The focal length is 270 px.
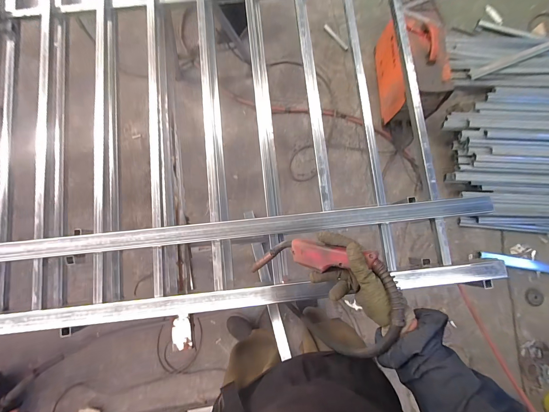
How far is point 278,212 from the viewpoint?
66.5 centimetres

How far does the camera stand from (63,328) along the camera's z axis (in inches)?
22.71

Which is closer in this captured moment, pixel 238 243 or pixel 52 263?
pixel 52 263

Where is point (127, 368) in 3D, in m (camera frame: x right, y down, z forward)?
(-0.697, 0.767, 1.299)

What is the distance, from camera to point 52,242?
592mm

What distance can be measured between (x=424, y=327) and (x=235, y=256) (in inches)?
40.71

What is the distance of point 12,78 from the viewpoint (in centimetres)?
70.7

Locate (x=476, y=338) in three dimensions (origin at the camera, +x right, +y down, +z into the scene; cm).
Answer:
(96.2, 63.1, 130.7)

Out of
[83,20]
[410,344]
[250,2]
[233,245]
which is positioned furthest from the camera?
[233,245]

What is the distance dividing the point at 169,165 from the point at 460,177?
4.421 ft

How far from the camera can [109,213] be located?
0.646 metres

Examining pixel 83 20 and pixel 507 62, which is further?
pixel 507 62

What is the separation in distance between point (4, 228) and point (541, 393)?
2166 mm

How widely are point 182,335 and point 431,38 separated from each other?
1461 millimetres

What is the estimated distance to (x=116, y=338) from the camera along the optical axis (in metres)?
1.299

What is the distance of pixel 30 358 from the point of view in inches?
51.20

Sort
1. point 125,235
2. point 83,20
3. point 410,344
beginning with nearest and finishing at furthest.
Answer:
point 410,344 → point 125,235 → point 83,20

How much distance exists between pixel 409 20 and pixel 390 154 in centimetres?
61.1

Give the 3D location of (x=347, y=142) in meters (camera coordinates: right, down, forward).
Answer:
(0.394, -0.341, 1.481)

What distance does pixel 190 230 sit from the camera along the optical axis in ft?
1.990

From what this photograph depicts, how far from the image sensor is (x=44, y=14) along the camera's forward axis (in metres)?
0.675

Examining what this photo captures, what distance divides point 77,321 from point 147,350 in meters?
0.879
